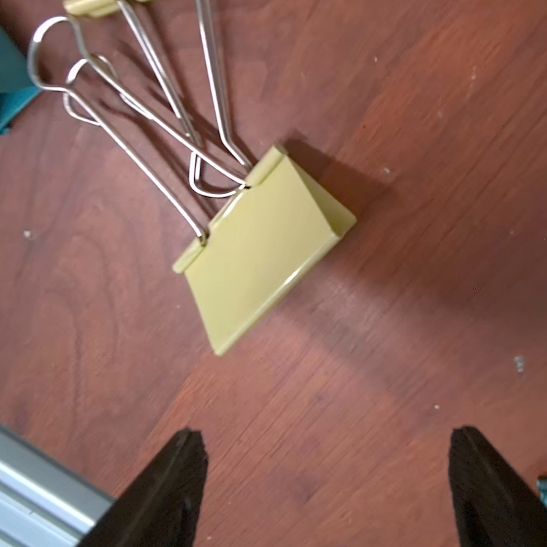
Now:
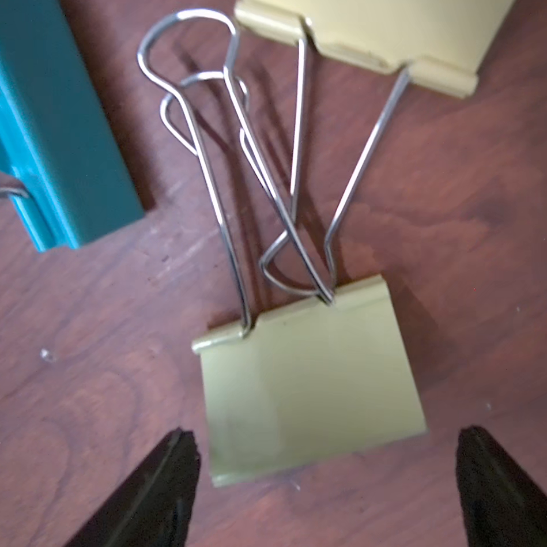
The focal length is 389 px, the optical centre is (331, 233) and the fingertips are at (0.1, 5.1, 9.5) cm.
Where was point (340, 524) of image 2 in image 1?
[300, 329]
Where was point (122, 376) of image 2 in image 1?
[84, 236]
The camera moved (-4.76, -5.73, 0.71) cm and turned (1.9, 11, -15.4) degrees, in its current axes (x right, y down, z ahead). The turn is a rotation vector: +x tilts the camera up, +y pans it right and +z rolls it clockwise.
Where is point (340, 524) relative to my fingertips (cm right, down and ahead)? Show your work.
Match in image 1: (300, 329)
Lens distortion: small
Corrected for the turn = (300, 329) rotated by (-1.9, -11, 15.4) degrees = (195, 324)
Parallax in y = 324 − 524 = -200 px
Pixels from centre = 324 − 233 = 91 px
Depth = (focal length × move down − pixels from centre × move ahead) ÷ parallax = (389 × (-5.73) − 91 × 0.71) ÷ (-200) = (-2228.97 − 64.61) ÷ (-200) = -2293.58 ÷ (-200) = 11.5 cm
Right of the camera ≈ 0.3 cm
Down from the camera ≈ 8.1 cm
Offset = (right, down, depth) − fingertips = (0.3, 8.1, 11.5) − (0.1, 5.1, 9.5) = (0.2, 3.0, 2.0) cm
Would the fingertips close on that exact spot? no
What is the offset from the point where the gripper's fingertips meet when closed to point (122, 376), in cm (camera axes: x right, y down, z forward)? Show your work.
Match in image 1: (84, 236)
Lens distortion: small
Corrected for the turn = (84, 236) rotated by (-1.9, -11, 15.4) degrees = (-27, 163)
Parallax in y = 163 − 376 = -213 px
Pixels from centre = 163 − 233 = -70 px
Depth = (focal length × move down − pixels from centre × move ahead) ÷ parallax = (389 × (-5.73) − (-70) × 0.71) ÷ (-213) = (-2228.97 − (-49.7)) ÷ (-213) = -2179.27 ÷ (-213) = 10.2 cm
Right of the camera ≈ -5.5 cm
Down from the camera ≈ 3.5 cm
Offset = (right, down, depth) − fingertips = (-5.5, 3.5, 10.2) − (0.1, 5.1, 9.5) = (-5.6, -1.6, 0.7) cm
Would the fingertips close on that exact spot? no
